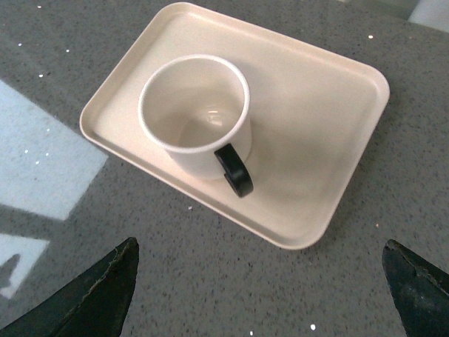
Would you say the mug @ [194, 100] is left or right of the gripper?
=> left
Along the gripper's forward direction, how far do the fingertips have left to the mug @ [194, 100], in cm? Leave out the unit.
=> 23.2
